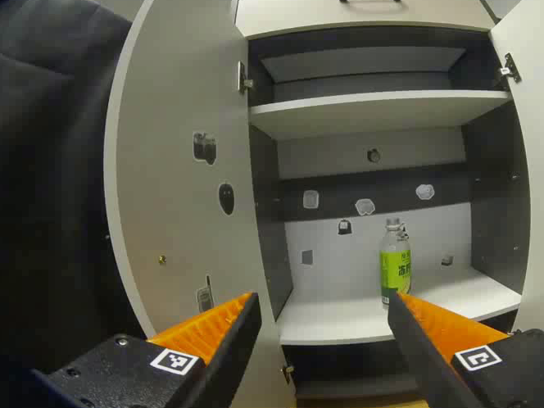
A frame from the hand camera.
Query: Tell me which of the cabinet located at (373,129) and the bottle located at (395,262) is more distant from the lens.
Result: The cabinet.
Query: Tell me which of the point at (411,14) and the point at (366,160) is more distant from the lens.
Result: The point at (366,160).
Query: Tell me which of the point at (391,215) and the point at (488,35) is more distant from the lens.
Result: The point at (391,215).
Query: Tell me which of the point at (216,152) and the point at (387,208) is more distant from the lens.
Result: The point at (387,208).
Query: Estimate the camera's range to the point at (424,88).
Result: 0.532 metres.
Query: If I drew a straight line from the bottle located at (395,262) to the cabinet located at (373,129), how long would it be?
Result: 0.345 metres.
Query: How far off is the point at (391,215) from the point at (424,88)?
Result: 0.391 metres.
